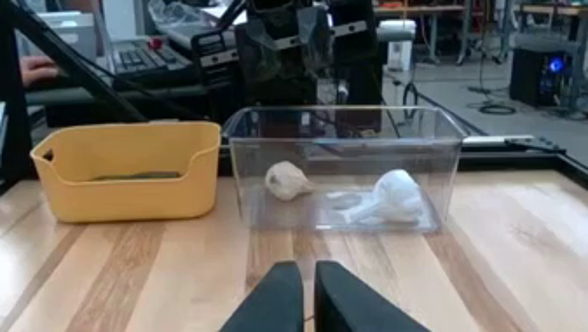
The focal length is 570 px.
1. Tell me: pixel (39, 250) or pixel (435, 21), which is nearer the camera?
Pixel (39, 250)
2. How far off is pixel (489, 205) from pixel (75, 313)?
0.430 metres
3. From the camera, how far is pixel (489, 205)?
0.617 metres
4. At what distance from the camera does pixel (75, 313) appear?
0.402 metres
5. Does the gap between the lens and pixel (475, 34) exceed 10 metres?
No
